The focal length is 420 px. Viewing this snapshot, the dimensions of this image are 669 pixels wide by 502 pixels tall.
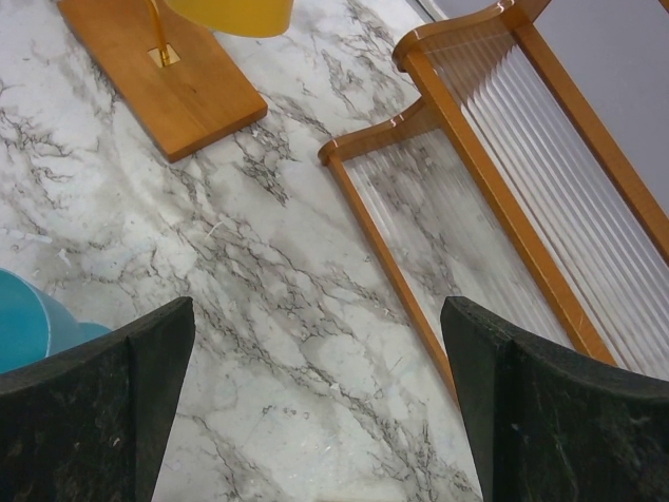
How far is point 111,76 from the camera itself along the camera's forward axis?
16.60 inches

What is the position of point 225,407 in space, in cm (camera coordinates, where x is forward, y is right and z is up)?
(36.4, -9.6, -13.8)

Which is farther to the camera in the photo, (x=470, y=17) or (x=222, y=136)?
(x=222, y=136)

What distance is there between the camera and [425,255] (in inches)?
17.94

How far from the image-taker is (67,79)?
1.407ft

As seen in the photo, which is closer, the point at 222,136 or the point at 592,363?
the point at 592,363

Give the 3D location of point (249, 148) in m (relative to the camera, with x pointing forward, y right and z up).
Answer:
(0.451, -0.092, 0.111)

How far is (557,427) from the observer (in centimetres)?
7.4

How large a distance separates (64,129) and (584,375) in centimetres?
48.3

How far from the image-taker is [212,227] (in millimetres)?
413

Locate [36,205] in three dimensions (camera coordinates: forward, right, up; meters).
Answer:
(0.383, -0.276, 0.042)

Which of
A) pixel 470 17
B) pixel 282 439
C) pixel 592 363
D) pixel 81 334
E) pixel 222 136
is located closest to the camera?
pixel 592 363

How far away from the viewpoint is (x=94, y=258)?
379 millimetres

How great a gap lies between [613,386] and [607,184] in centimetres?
34.5

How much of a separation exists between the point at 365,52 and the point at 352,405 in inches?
16.77

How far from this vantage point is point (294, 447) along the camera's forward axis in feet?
1.201

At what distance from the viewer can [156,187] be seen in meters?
0.413

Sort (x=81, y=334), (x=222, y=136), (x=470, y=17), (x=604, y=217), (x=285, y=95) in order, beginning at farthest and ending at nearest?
1. (x=604, y=217)
2. (x=285, y=95)
3. (x=222, y=136)
4. (x=470, y=17)
5. (x=81, y=334)

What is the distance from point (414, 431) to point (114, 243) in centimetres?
33.4

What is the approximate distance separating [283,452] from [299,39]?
0.465m

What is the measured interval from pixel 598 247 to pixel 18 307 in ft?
1.916

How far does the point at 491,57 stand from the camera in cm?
39.5

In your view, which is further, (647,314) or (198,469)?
(647,314)
